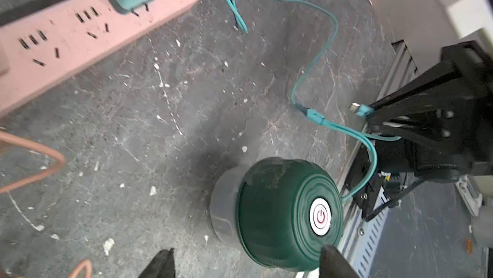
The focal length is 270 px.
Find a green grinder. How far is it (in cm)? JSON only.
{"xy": [275, 202], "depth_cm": 20.4}
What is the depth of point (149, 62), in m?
0.269
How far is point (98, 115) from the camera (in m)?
0.233
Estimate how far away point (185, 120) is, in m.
0.281
